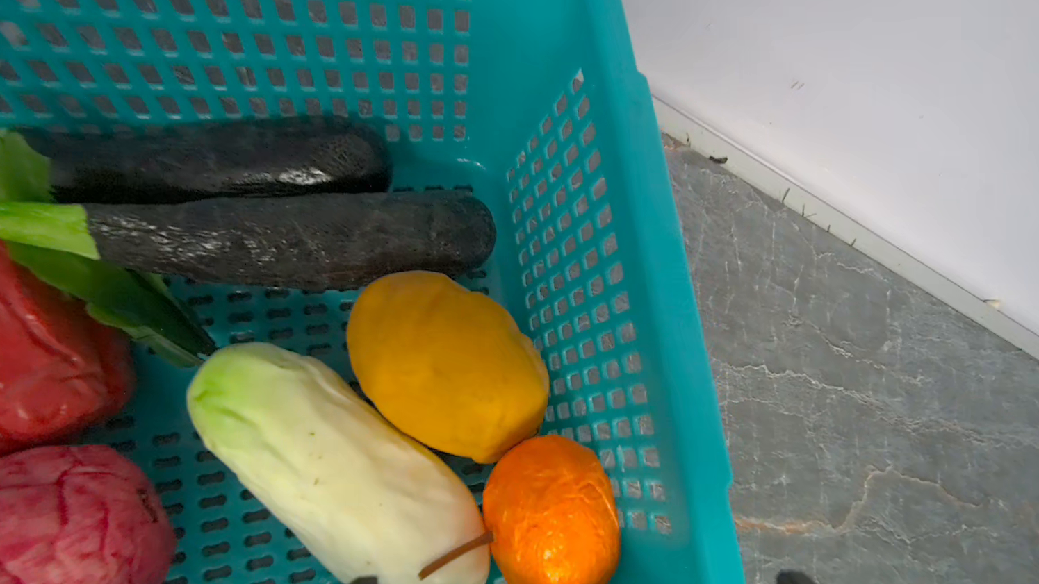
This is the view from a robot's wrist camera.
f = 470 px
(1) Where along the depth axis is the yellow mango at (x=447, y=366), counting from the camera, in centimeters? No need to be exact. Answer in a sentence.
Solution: The camera is separated from the yellow mango at (x=447, y=366) by 17 cm.
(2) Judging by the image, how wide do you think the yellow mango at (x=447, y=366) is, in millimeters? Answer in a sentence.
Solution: The true width of the yellow mango at (x=447, y=366) is 59 mm.
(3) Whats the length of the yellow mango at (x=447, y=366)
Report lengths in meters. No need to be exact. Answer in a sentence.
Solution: Judging from the image, the yellow mango at (x=447, y=366) is about 0.08 m long.
